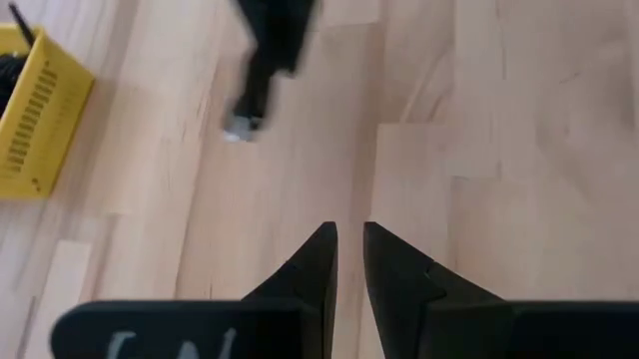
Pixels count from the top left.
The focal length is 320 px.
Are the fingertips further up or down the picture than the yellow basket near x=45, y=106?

The fingertips are further down in the picture.

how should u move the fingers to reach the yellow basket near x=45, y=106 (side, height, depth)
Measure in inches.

Travel 9.8 in to the left, 0.9 in up and 7.2 in forward.

